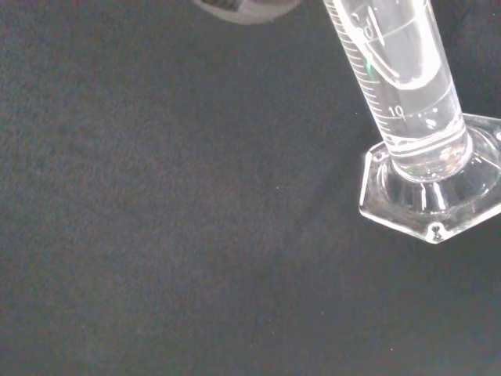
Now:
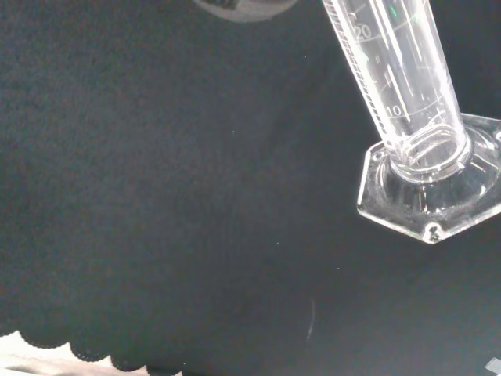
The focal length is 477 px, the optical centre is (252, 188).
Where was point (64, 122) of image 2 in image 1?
[106, 169]
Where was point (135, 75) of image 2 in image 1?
[180, 125]
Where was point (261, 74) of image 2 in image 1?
[308, 129]
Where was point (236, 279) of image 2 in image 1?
[276, 350]
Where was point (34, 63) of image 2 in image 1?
[81, 110]
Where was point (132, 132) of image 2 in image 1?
[173, 183]
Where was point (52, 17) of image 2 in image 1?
[103, 66]
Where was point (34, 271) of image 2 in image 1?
[63, 322]
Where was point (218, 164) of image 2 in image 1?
[259, 221]
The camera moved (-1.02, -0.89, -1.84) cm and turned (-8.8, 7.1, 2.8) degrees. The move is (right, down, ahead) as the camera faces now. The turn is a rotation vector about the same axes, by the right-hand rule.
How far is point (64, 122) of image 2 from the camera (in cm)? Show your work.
In image 1: (106, 169)
Lens distortion: small
Corrected for the turn = (106, 169) rotated by (8.8, -7.1, -2.8) degrees = (32, 101)
Parallax in x = 32 - 64 = -32 px
Pixels from centre = 32 - 252 = -220 px
Depth = (focal length × move right - pixels from centre × move ahead) / parallax = (477 × (-1.02) - (-220) × (-1.84)) / (-32) = (-486.54 - 404.8) / (-32) = -891.34 / (-32) = 27.9 cm
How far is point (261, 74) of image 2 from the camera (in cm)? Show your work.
In image 1: (308, 129)
Lens distortion: small
Corrected for the turn = (308, 129) rotated by (8.8, -7.1, -2.8) degrees = (245, 52)
Parallax in y = 52 - 74 = -22 px
Pixels from centre = 52 - 188 = -136 px
Depth = (focal length × move down - pixels from centre × move ahead) / parallax = (477 × (-0.89) - (-136) × (-1.84)) / (-22) = (-424.53 - 250.24) / (-22) = -674.77 / (-22) = 30.7 cm
